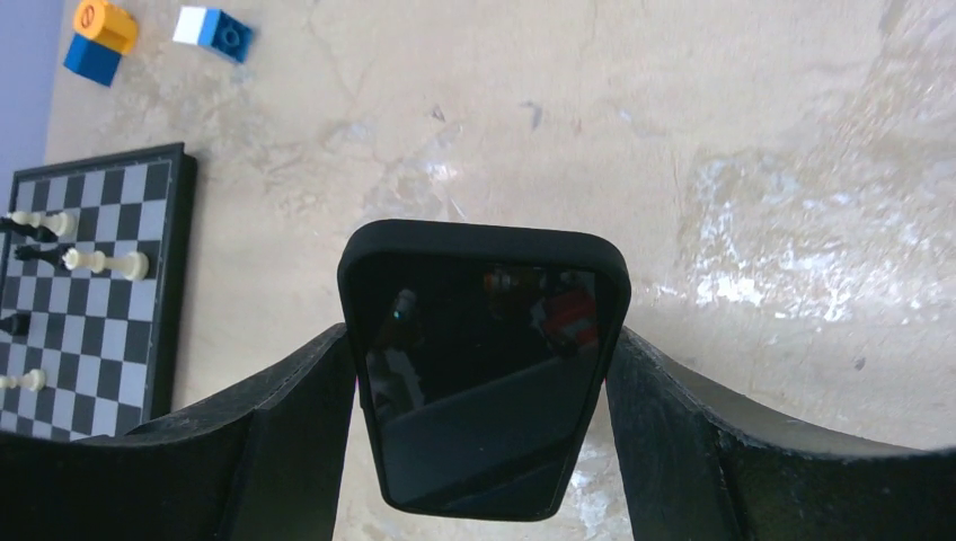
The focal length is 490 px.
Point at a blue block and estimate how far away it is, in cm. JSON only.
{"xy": [90, 61], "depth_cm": 50.5}
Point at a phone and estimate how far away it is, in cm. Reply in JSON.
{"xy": [486, 307], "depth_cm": 12.6}
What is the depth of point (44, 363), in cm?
48.8
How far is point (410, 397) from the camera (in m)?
0.152
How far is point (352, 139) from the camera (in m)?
0.362
